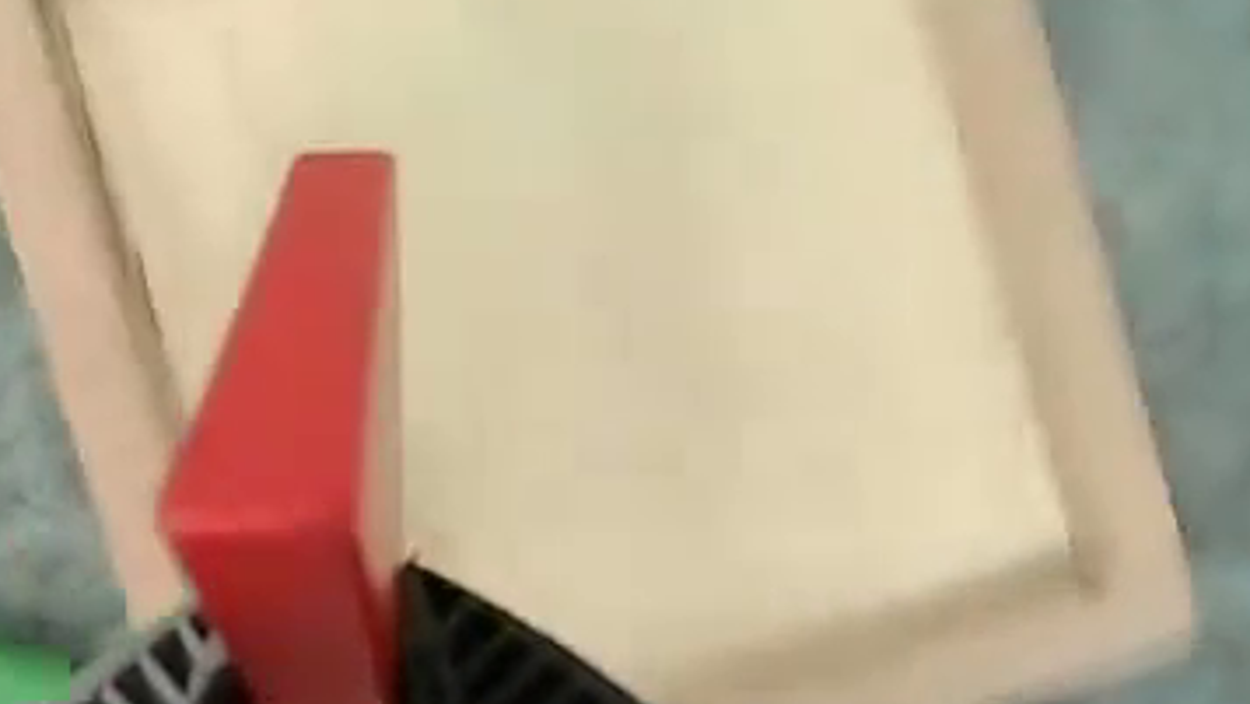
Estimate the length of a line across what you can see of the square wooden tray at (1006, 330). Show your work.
Actual size: about 10.7 cm
Edge pixels: (68, 417), (1070, 127)
Size in the image = sqrt((1070 - 68)^2 + (417 - 127)^2) = 1043 px
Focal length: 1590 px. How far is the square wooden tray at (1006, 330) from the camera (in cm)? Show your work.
Distance = focal length * actual size / size in the image = 1590 * 10.7 / 1043 = 16.3 cm
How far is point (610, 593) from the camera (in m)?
0.175
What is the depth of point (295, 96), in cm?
17.0
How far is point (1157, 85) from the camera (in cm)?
16.6
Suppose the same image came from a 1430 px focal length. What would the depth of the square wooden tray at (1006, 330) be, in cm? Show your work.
Distance = focal length * actual size / size in the image = 1430 * 10.7 / 1043 = 14.7 cm
